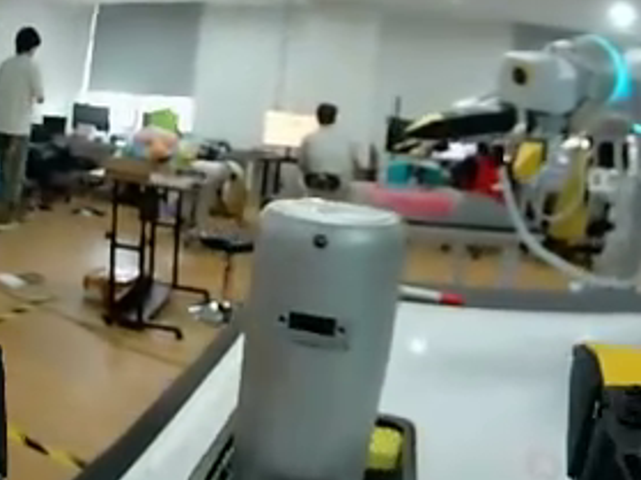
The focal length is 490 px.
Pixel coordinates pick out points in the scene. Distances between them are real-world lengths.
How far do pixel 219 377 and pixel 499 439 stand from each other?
0.246 meters

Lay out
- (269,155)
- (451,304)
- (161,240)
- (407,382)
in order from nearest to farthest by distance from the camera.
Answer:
(407,382)
(451,304)
(161,240)
(269,155)

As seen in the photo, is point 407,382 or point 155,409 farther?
point 407,382

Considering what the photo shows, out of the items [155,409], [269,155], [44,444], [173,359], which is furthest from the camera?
[269,155]

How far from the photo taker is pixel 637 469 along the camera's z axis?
0.055 metres

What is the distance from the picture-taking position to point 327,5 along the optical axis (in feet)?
15.571

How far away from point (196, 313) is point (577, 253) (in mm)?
3447

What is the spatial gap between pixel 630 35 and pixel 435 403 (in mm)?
5903

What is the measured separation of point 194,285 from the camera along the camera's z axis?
3.025 metres

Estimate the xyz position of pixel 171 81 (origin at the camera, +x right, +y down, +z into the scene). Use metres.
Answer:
(-1.617, -1.676, 4.874)

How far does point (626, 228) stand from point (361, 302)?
2.390 meters

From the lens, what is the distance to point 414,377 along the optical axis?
46.3 centimetres

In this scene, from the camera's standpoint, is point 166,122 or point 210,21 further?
point 210,21

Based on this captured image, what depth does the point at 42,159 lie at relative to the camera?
444.8cm

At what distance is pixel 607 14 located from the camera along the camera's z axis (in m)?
4.108

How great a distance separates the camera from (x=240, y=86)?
4912mm

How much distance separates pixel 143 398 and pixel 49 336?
2.053 ft

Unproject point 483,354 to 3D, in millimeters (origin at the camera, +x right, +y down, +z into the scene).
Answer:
(182, 135, 519)

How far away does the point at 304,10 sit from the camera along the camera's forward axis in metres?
4.758

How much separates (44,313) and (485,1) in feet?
15.249

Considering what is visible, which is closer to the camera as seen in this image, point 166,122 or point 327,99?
point 166,122

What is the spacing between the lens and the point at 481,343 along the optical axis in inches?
21.84

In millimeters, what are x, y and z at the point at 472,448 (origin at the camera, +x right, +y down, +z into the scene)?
(117, 168, 345)
